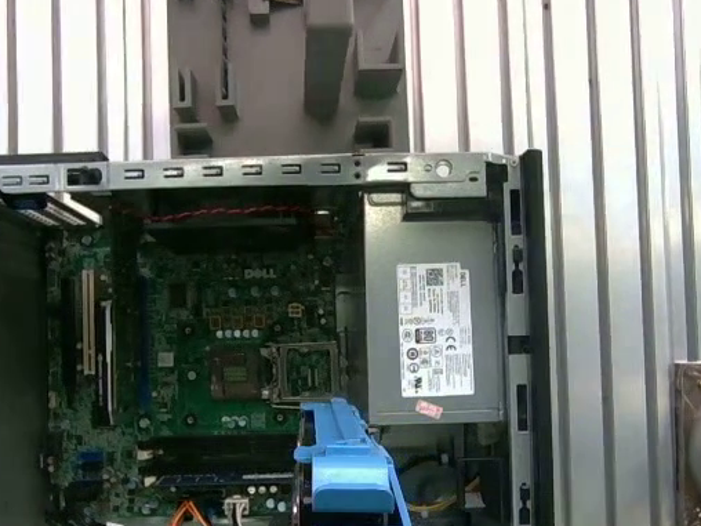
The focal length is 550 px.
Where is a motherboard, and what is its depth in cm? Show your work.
Pixel: (192, 338)
Endpoints: (50, 366), (343, 363)
Size in the image = √((343 - 50)² + (366 - 363)²) = 293 px
True size ≈ 24.4 cm
Distance = focal length · true size / size in the image = 550 · 24.4 / 293 = 45.8 cm
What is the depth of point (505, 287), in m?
0.31
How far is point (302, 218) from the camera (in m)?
0.34
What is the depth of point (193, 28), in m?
0.48
